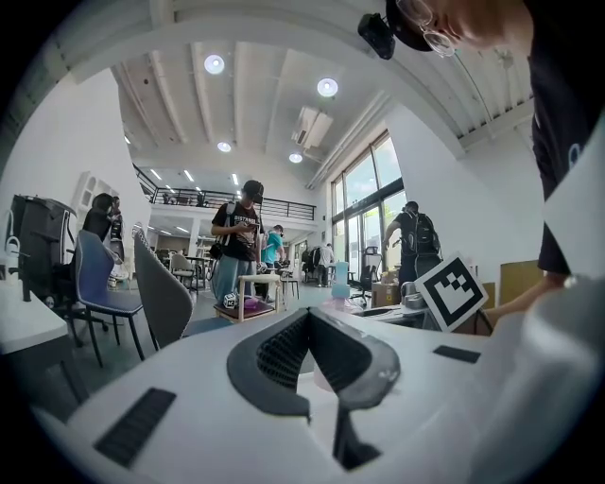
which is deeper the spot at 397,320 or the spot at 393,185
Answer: spot at 393,185
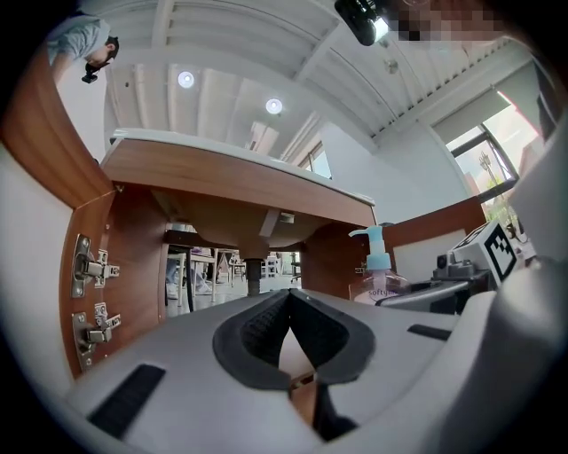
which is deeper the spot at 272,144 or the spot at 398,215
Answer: spot at 272,144
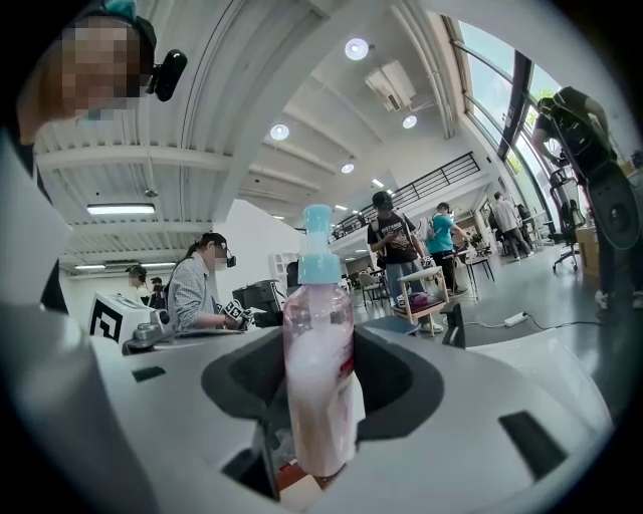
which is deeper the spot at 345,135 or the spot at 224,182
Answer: spot at 345,135
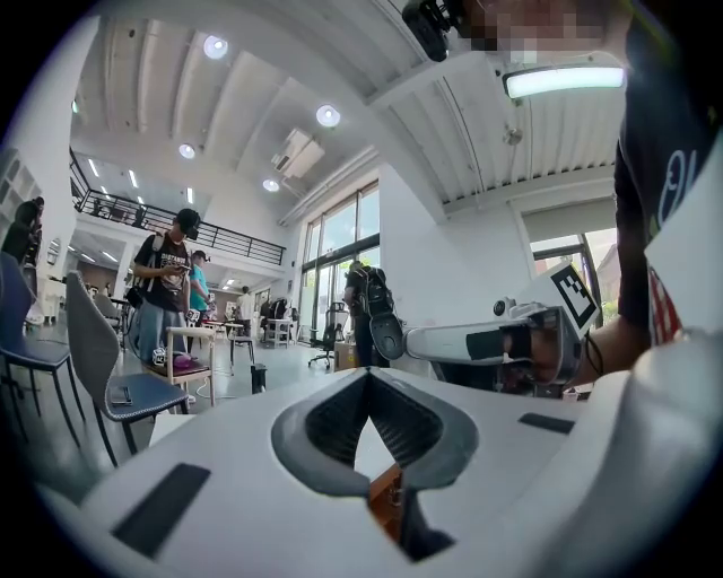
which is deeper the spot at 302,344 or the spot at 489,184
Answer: spot at 302,344
